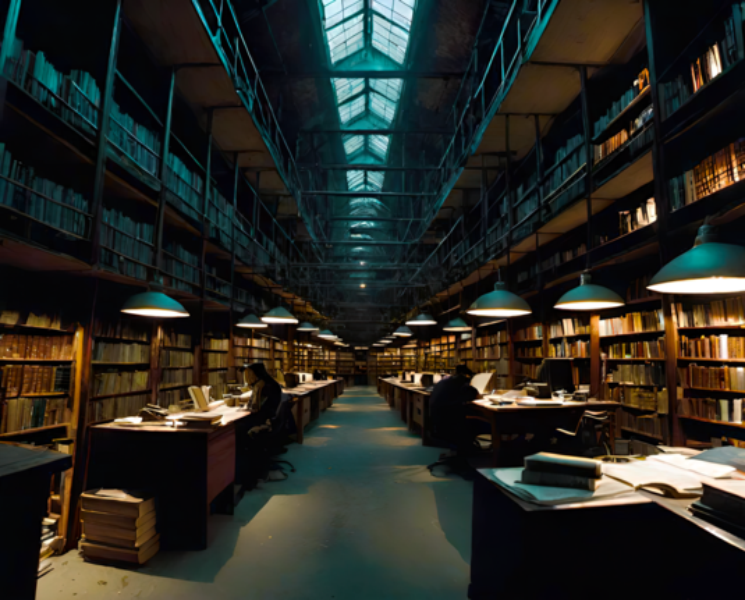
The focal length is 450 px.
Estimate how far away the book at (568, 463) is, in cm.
168.2
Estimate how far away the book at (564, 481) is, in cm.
167.6
